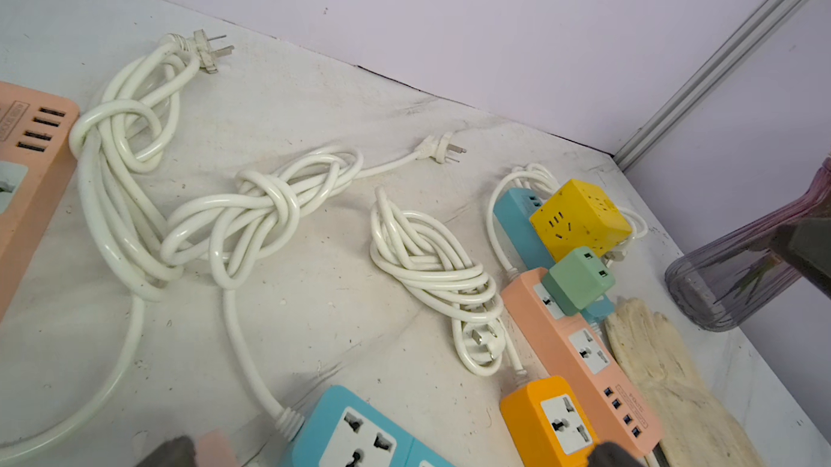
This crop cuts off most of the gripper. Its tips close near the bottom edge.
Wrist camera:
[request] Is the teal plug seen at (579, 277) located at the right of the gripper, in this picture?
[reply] yes
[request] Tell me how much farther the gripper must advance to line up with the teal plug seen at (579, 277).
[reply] I'd say 23.5 cm.
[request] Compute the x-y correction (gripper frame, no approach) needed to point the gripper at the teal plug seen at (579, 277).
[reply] The gripper should go 16.0 cm right and 10.1 cm down.
